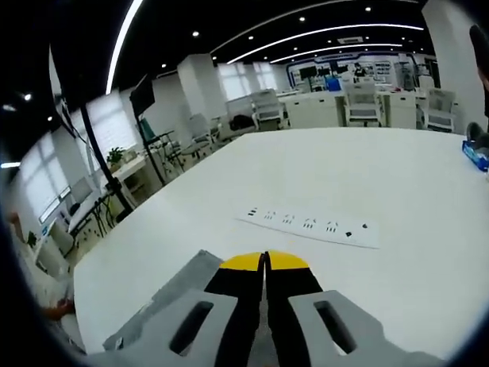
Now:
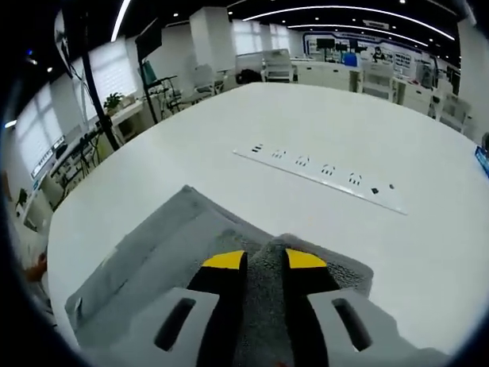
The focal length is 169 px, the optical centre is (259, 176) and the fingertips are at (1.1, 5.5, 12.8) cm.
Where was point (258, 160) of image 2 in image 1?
[254, 222]
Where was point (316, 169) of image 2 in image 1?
[299, 225]
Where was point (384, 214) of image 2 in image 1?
[359, 252]
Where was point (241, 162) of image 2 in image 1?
[242, 226]
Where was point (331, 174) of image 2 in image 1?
[311, 227]
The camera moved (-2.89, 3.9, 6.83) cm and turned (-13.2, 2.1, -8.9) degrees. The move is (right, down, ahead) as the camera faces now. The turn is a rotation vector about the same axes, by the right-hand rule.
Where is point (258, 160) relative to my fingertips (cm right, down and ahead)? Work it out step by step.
Match in image 1: (254, 222)
Lens distortion: too large to triangulate
Depth by eye ≈ 27.1 cm
Right of the camera = (x - centre x) × depth / focal length = (258 - 259) × 27.1 / 169 = -0.2 cm
Down from the camera = (y - centre y) × depth / focal length = (160 - 176) × 27.1 / 169 = -2.6 cm
Offset = (right, down, depth) - fingertips = (-0.2, -2.6, 27.1) - (1.1, 5.5, 12.8) = (-1.3, -8.1, 14.3) cm
Between the fingers? no
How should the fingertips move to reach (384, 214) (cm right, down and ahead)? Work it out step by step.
Match in image 1: (359, 252)
Lens distortion: too large to triangulate
Depth by eye ≈ 16.1 cm
Right of the camera ≈ 15.2 cm
Down from the camera ≈ 4.6 cm
Offset = (right, down, depth) - fingertips = (15.2, 4.6, 16.1) - (1.1, 5.5, 12.8) = (14.1, -0.9, 3.3) cm
Between the fingers? no
